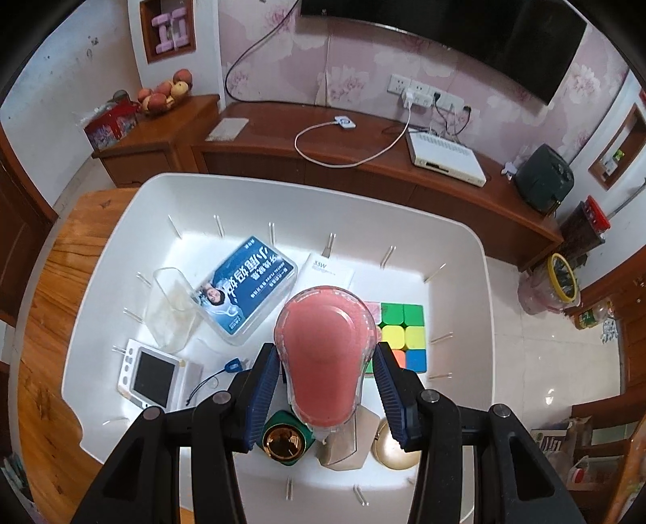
Q1. would the pink brush be more than 0.08 meters across
A1. no

Q2. Between the pink brush and the white bin, which is at greater depth? Answer in a sentence.
A2. Looking at the pink brush and the white bin, the one further back is the white bin.

Q3. How much distance lies between the pink brush at (x=323, y=355) and the white bin at (x=477, y=258), point to point (m)? Round it. Answer in a sentence.
A3. The white bin lies at a distance from the pink brush of about 0.16 meters.

